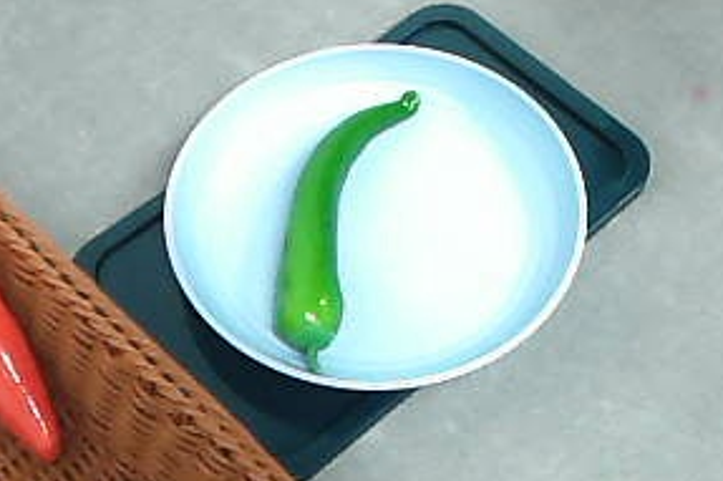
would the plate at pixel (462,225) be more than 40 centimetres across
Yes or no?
No.
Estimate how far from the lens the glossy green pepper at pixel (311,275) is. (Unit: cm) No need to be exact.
Around 51 centimetres.
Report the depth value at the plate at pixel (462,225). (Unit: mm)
Around 558 millimetres.
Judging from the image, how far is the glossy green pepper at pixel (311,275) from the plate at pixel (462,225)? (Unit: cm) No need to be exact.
Around 9 centimetres.
